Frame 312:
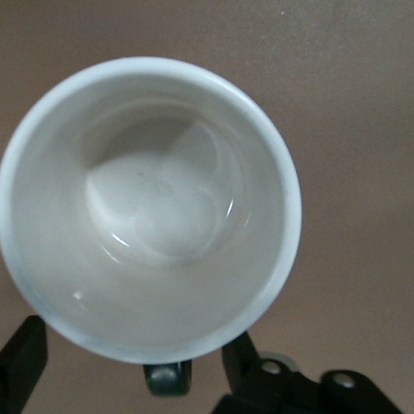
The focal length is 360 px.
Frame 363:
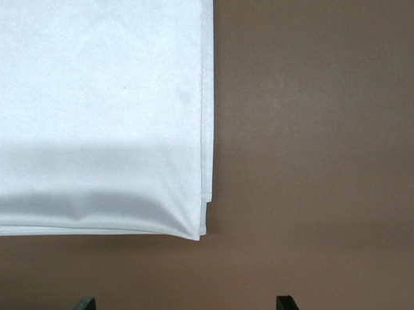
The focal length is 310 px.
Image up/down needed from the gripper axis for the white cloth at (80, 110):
Up
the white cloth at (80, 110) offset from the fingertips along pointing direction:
17 cm
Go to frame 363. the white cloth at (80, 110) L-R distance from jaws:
Left by 12 cm
